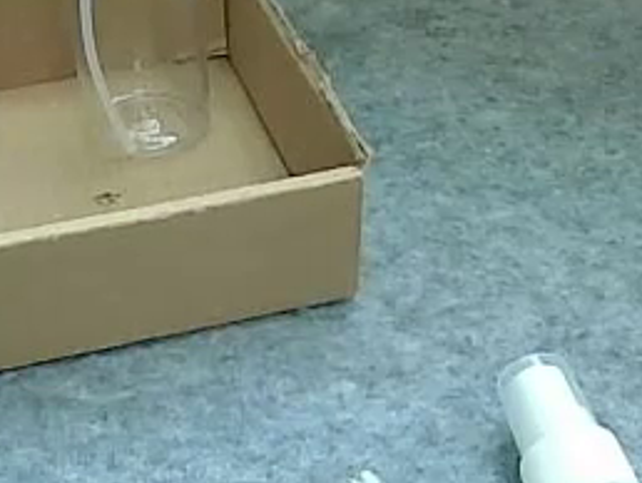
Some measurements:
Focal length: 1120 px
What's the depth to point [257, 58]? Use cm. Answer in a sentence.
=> It's about 37 cm away.
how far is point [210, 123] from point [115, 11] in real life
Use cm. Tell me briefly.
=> Roughly 5 cm.
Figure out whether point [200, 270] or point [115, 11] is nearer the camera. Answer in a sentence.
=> Point [200, 270] sits closer.
